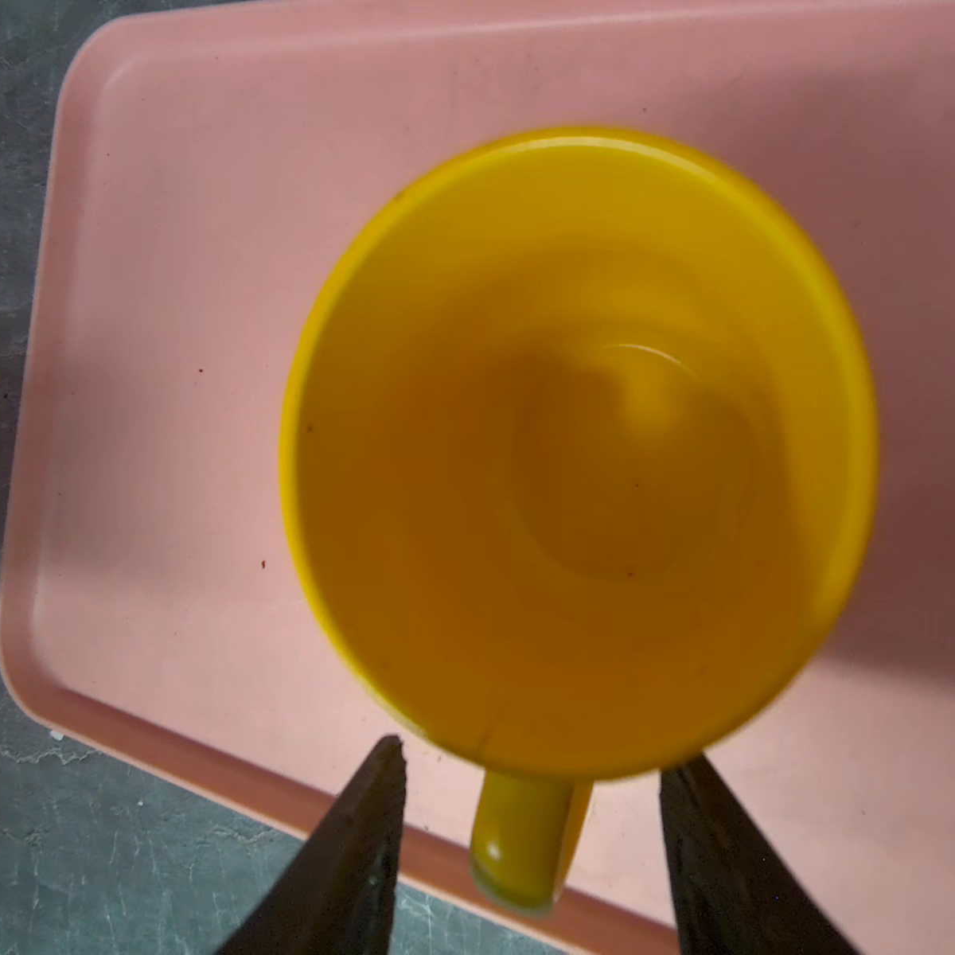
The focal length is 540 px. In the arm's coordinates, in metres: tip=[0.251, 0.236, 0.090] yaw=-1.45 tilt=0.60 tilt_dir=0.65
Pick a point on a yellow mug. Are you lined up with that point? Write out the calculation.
Yellow mug: pixel (578, 446)
Going straight down, the gripper lands at: (520, 770)
Gap right in the picture ≈ -0.004 m
Gap up in the picture ≈ 0.058 m
Picture right, in the arm's axes = (cos(yaw), sin(yaw)) = (cos(-1.45), sin(-1.45)) = (0.121, -0.993)
Picture up, in the arm's axes = (-sin(yaw), cos(yaw)) = (0.993, 0.121)
Move = gap right × picture right + gap up × picture up = -0.004 × (0.121, -0.993) + 0.058 × (0.993, 0.121) = (0.057, 0.011) m
Target = tip + move = (0.251, 0.236) + (0.057, 0.011) = (0.308, 0.247) m
Distance to move = √(0.057² + 0.011²) = 0.058 m
Lined up (within 0.02 m)? 0.058 ≥ 0.02, so no
